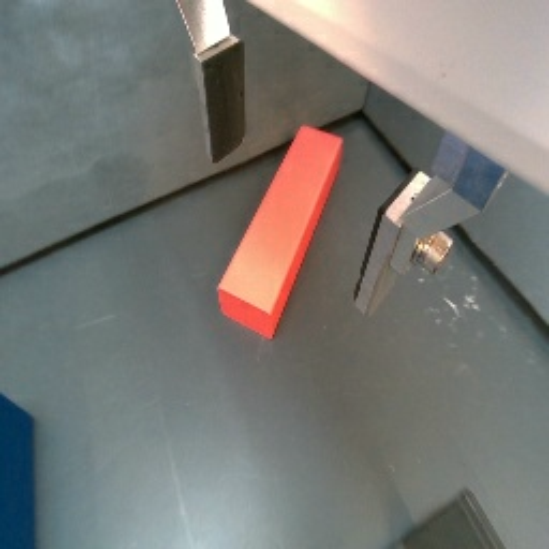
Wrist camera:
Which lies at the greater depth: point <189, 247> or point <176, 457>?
point <189, 247>
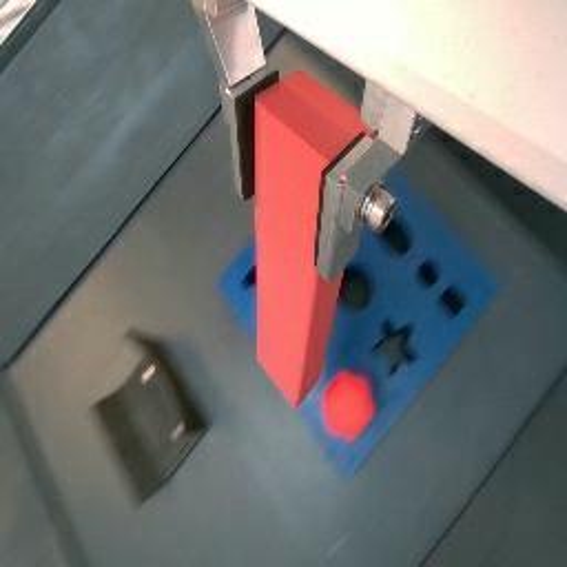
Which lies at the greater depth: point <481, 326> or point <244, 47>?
point <481, 326>
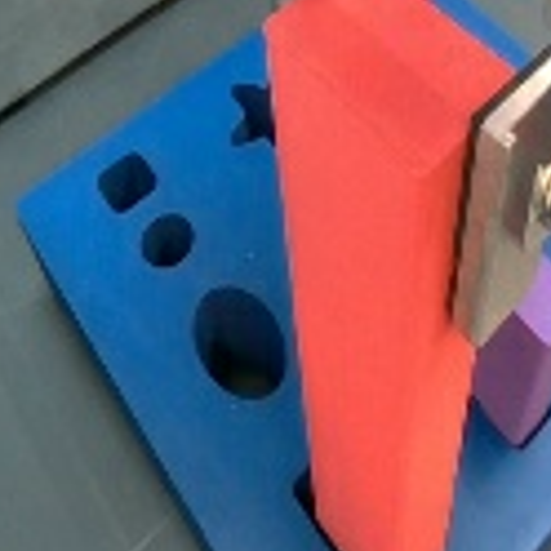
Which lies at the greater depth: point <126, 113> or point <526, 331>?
point <126, 113>
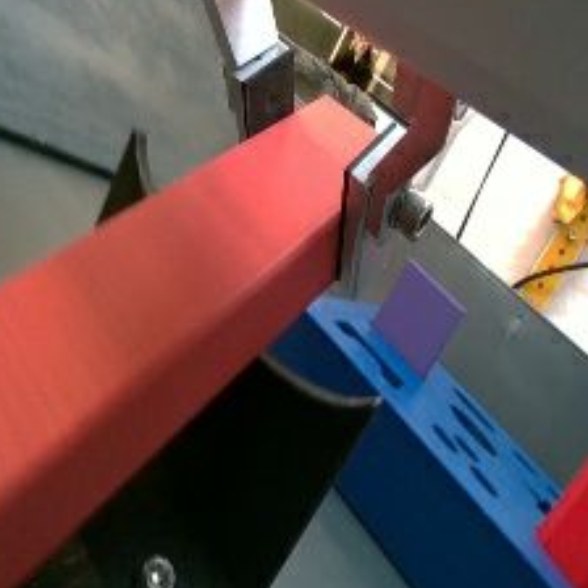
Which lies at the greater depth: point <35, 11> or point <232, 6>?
point <35, 11>
